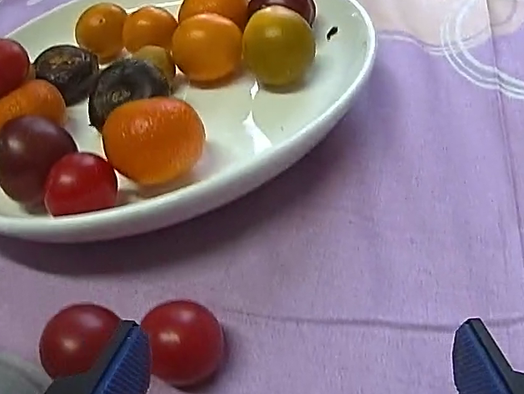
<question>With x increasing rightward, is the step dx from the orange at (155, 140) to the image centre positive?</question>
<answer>Yes.</answer>
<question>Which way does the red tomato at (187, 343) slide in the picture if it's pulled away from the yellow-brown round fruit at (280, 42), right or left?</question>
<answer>Left.</answer>
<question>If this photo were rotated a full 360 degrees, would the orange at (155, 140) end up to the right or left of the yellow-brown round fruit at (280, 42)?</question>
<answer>Left.</answer>
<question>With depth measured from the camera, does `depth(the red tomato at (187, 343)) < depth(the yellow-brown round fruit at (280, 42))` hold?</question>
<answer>Yes.</answer>
